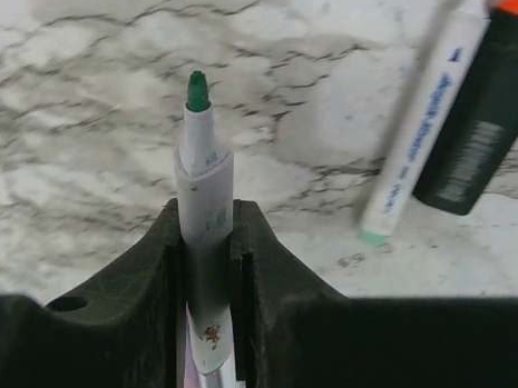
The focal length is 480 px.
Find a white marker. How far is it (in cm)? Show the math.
Pixel: (447, 66)
Edges: (417, 88), (451, 104)
Apparent size = √((451 - 417)² + (104 - 88)²) = 38 px
True size ≈ 1.3 cm
Depth = focal length · true size / apparent size = 480 · 1.3 / 38 = 16.4 cm
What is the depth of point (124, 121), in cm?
20.1
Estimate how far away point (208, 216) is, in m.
0.13
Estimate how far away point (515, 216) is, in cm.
18.8
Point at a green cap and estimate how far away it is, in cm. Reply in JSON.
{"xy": [198, 91], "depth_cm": 11.6}
